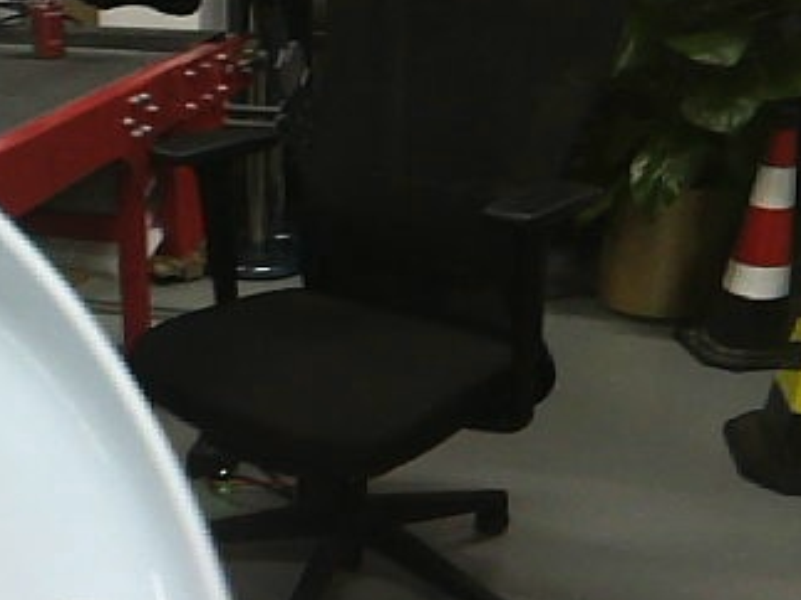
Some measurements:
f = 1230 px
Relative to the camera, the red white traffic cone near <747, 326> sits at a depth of 2761 millimetres.
